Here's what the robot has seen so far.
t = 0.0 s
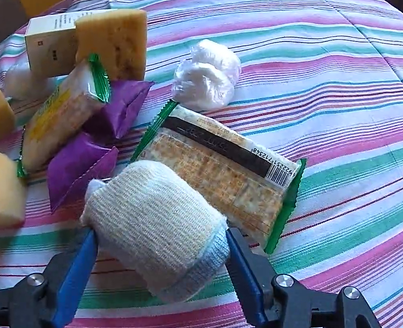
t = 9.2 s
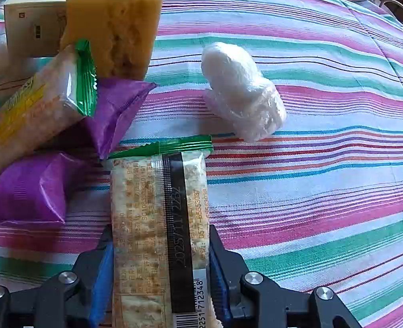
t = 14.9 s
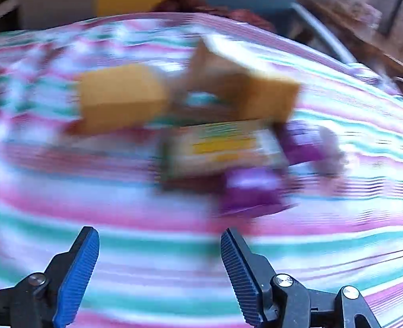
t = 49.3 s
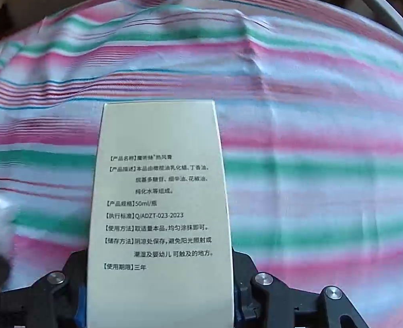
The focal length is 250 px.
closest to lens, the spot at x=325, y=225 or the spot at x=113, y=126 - The spot at x=113, y=126.
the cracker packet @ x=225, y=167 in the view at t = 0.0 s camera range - 14.3 centimetres.
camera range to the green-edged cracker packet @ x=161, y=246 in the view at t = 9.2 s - 10.1 centimetres.
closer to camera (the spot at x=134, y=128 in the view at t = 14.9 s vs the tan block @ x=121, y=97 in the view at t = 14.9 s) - The tan block @ x=121, y=97 in the view at t = 14.9 s.
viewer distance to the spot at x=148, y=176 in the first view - 12.2 centimetres.
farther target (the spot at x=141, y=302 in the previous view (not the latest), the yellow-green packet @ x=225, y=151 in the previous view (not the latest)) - The yellow-green packet @ x=225, y=151 in the previous view (not the latest).
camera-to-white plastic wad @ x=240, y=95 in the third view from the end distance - 13.8 centimetres.
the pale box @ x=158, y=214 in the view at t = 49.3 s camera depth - 8.4 centimetres.
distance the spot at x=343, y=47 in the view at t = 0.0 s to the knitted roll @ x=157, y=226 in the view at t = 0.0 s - 28.5 centimetres.
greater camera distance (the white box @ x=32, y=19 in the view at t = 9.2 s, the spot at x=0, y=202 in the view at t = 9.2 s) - The white box @ x=32, y=19 in the view at t = 9.2 s.
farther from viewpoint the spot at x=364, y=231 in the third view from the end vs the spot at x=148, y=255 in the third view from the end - The spot at x=364, y=231 in the third view from the end.
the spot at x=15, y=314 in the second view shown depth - 5.1 centimetres.
